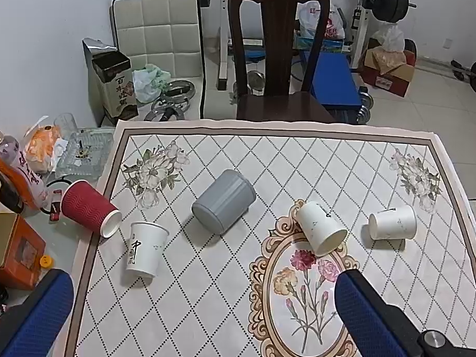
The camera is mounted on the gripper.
Question: If the picture were rotated 90 degrees clockwise, would the red cup at 85,206 appear below or above the white paper cup at 322,229?
Answer: above

Question: If the red cup at 85,206 and the grey cup at 229,194 traded places in a tray, with the grey cup at 229,194 moving to where the red cup at 85,206 is, which way in the image would the grey cup at 229,194 move, right or left?
Answer: left

Question: Packing a shelf left to right in the order shown in the photo, does the grey cup at 229,194 go in before or after the white paper cup at 322,229?
Answer: before

